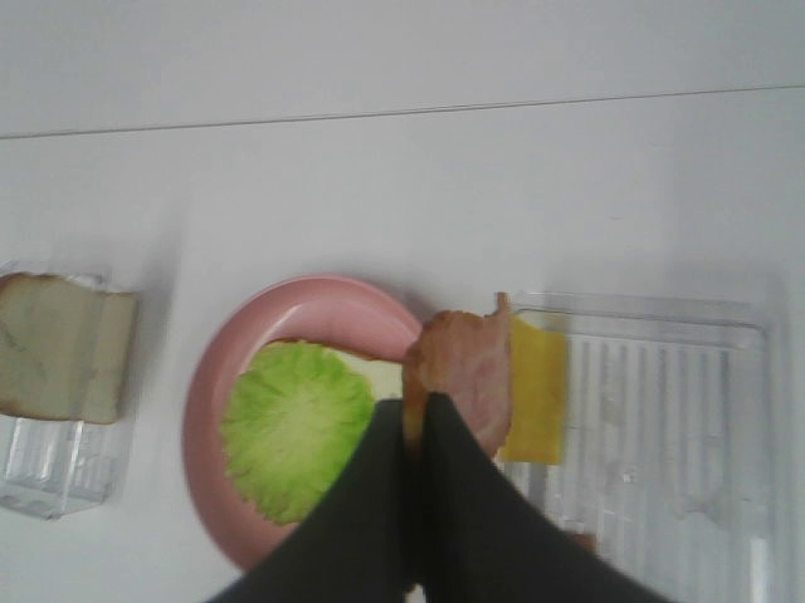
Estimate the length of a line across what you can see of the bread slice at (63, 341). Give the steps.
Physical size ≈ 10.0 cm
Edges: (57, 419), (69, 281)
Apparent size = sqrt((69 - 57)^2 + (419 - 281)^2) = 139 px
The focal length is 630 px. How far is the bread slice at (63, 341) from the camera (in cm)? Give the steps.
Depth = focal length * physical size / apparent size = 630 * 10.0 / 139 = 45.3 cm
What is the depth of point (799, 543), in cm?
32.8
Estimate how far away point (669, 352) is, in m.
0.372
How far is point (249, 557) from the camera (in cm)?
41.1
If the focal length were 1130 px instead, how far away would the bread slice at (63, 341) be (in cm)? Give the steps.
Depth = focal length * physical size / apparent size = 1130 * 10.0 / 139 = 81.3 cm
